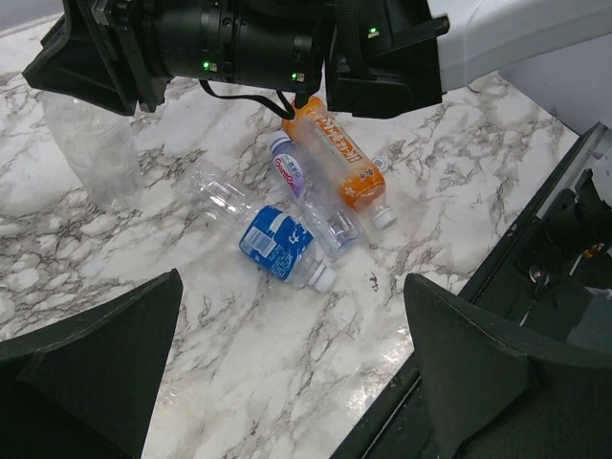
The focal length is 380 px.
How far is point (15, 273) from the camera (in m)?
0.401
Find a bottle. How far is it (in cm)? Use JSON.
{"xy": [316, 129], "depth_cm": 50.2}
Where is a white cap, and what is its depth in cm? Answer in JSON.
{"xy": [385, 217], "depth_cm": 47.1}
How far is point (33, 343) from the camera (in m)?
0.078
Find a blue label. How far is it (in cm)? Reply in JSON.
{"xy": [274, 241], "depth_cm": 41.8}
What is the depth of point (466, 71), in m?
0.242
